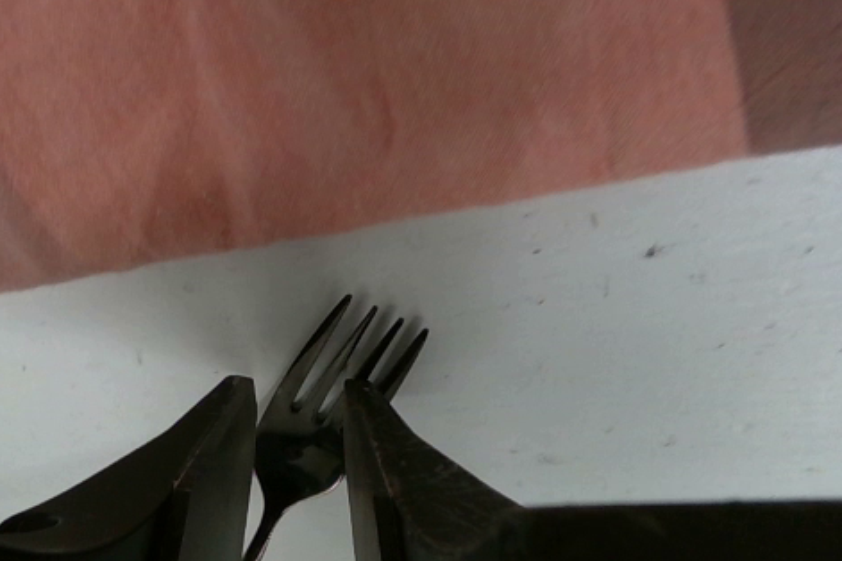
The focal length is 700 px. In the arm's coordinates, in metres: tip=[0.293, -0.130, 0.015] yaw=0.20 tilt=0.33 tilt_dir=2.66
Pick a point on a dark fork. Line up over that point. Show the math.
Dark fork: at (301, 452)
Spot straight below the gripper: (296, 391)
Gap right in the picture ≈ 0.003 m
Gap up in the picture ≈ -0.013 m
Picture right, in the arm's axes = (cos(yaw), sin(yaw)) = (cos(0.20), sin(0.20)) = (0.980, 0.199)
Picture up, in the arm's axes = (-sin(yaw), cos(yaw)) = (-0.199, 0.980)
Move = gap right · picture right + gap up · picture up = 0.003 · (0.980, 0.199) + (-0.013) · (-0.199, 0.980) = (0.006, -0.012) m
Target = tip + move = (0.293, -0.130) + (0.006, -0.012) = (0.299, -0.142) m
Length of the move = √(0.006² + (-0.012)²) = 0.013 m
Lined up already (within 0.02 m)? 0.013 < 0.02, so yes
